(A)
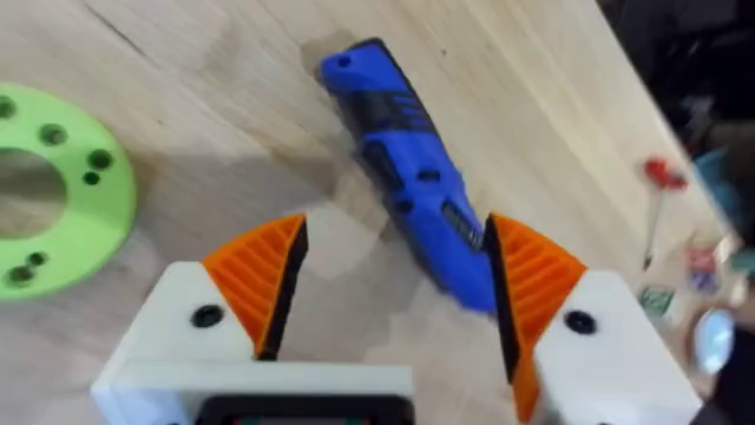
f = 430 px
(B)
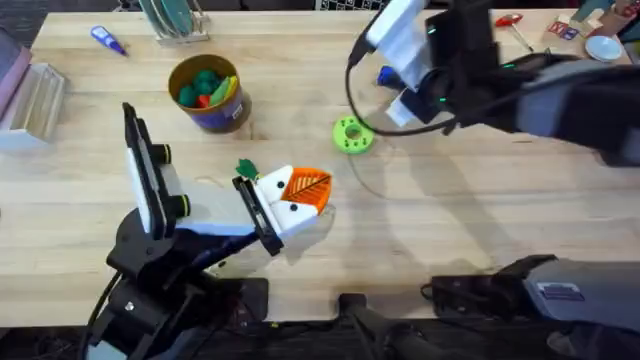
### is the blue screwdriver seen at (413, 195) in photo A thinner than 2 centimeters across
No

